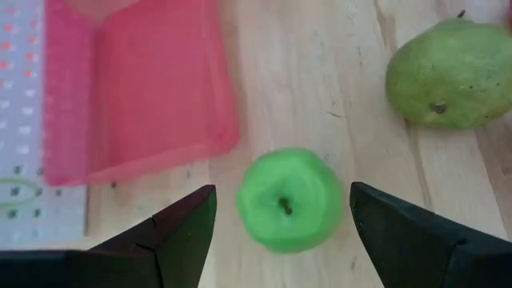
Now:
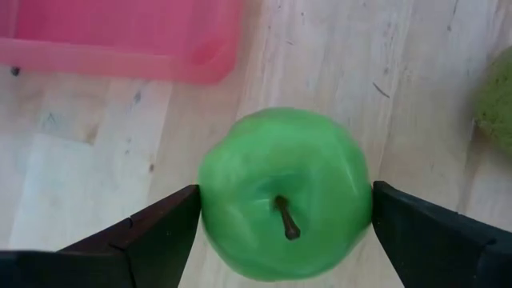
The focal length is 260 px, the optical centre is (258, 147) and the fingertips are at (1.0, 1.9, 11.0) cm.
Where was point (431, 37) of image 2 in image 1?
[353, 72]
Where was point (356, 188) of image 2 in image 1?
[322, 181]
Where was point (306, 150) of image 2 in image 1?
[290, 169]
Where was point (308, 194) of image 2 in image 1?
[297, 192]
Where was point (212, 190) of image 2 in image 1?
[246, 203]
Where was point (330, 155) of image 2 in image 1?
[303, 168]
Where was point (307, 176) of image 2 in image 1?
[293, 183]
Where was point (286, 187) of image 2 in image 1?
[283, 192]
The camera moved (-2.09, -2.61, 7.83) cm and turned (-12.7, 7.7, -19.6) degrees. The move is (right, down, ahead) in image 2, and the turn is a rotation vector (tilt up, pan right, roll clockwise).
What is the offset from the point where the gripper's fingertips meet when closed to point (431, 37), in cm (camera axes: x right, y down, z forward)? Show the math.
Same point in image 1: (353, 72)
Lens distortion: small
With the camera's turn undone = (353, 72) rotated by (12.7, -7.7, 19.6) degrees = (351, 44)
Disparity in x = 351 - 431 = -80 px
Pixels from centre = 351 - 258 = 93 px
Depth = (focal length * move right - pixels from centre * move ahead) / disparity = (260 * (-2.09) - 93 * 7.83) / (-80) = (-543.4 - 728.19) / (-80) = -1271.59 / (-80) = 15.9 cm
Right of the camera ≈ 10.8 cm
Down from the camera ≈ -6.8 cm
Offset = (right, down, depth) - fingertips = (10.8, -6.8, 15.9) - (1.0, 1.9, 11.0) = (9.8, -8.7, 4.9) cm
Is that point where the fingertips would close? no
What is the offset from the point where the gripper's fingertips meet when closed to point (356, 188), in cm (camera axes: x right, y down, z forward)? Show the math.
Same point in image 1: (322, 181)
Lens distortion: small
With the camera's turn undone = (322, 181) rotated by (12.7, -7.7, 19.6) degrees = (281, 137)
Disparity in x = 281 - 356 = -75 px
Pixels from centre = 281 - 258 = 23 px
Depth = (focal length * move right - pixels from centre * move ahead) / disparity = (260 * (-2.09) - 23 * 7.83) / (-75) = (-543.4 - 180.09) / (-75) = -723.49 / (-75) = 9.6 cm
Right of the camera = (x - centre x) * depth / focal length = (356 - 258) * 9.6 / 260 = 3.6 cm
Down from the camera = (y - centre y) * depth / focal length = (188 - 147) * 9.6 / 260 = 1.5 cm
Offset = (right, down, depth) - fingertips = (3.6, 1.5, 9.6) - (1.0, 1.9, 11.0) = (2.6, -0.4, -1.4) cm
Is that point where the fingertips would close? maybe
